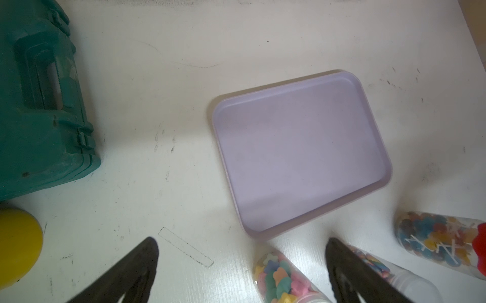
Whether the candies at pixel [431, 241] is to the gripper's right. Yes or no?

Yes

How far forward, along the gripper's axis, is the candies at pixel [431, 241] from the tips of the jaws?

The candies at pixel [431, 241] is 0.112 meters ahead.

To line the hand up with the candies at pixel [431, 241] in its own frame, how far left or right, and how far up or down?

The gripper should go 0.293 meters to the right and 0.147 meters down.

